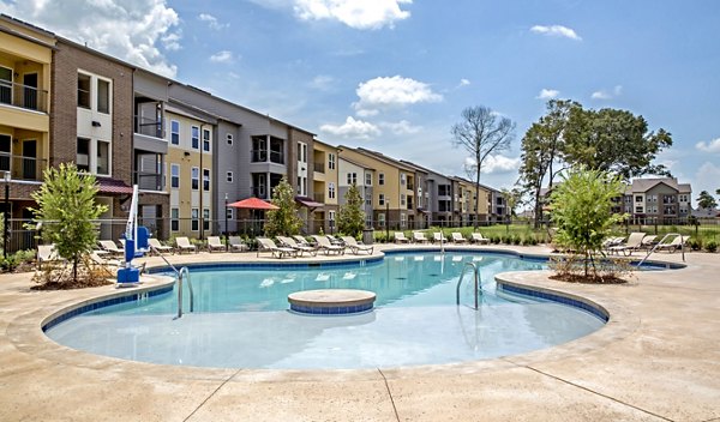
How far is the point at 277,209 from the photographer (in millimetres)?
24703

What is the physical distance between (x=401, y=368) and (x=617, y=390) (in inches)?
75.8

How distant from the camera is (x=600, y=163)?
46.7 metres

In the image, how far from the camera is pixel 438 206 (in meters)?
67.2

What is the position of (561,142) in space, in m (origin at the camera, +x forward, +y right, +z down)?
(41.84, 17.17, -5.89)

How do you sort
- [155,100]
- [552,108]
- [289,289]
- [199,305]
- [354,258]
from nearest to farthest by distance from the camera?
[199,305], [289,289], [354,258], [155,100], [552,108]

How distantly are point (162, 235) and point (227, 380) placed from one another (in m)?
23.6

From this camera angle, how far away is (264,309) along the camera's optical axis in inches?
420

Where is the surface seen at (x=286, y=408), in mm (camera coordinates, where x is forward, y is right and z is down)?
(3867, -582, 1558)

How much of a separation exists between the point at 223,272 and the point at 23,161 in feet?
32.1

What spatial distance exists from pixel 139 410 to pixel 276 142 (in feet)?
109

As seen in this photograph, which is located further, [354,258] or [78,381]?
[354,258]

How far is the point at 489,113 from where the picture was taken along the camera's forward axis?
47500mm

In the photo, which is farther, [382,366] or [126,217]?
[126,217]

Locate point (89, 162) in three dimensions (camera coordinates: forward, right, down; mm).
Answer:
(21203, -11710, -2103)

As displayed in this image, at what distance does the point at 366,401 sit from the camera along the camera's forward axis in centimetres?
401

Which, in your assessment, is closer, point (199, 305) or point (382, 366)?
point (382, 366)

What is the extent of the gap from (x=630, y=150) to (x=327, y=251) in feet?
122

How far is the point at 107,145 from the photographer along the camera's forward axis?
22.1 m

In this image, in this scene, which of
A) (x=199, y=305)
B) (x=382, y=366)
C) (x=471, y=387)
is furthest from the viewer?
(x=199, y=305)

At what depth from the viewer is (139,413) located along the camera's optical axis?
3.75 metres

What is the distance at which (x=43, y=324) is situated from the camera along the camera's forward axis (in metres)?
7.30

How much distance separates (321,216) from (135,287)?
3107 centimetres
